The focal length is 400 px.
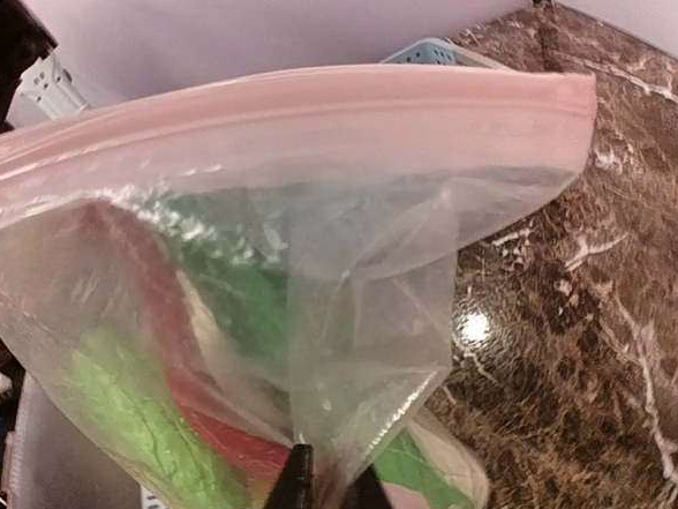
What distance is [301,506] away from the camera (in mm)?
65

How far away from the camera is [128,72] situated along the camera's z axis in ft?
1.838

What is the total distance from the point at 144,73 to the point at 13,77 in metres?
0.497

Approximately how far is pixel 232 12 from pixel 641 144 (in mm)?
601

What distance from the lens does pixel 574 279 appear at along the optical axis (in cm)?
28.9

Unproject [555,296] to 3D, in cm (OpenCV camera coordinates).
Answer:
(17.7, 3.3, 28.9)

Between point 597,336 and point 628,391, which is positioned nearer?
point 628,391

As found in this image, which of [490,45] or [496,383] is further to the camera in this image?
[490,45]

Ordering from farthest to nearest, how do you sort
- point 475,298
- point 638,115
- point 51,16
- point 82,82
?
point 82,82, point 51,16, point 638,115, point 475,298

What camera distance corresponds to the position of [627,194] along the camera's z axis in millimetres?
305

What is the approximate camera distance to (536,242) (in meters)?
0.324

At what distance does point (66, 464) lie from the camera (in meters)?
0.397

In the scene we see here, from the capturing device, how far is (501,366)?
0.913 ft

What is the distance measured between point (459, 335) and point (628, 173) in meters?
0.241

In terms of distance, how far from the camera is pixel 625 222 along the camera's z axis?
29.2 centimetres

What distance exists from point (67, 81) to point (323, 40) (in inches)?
16.28

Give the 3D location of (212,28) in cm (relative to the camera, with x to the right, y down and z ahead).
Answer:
(-20.3, -36.9, 55.0)
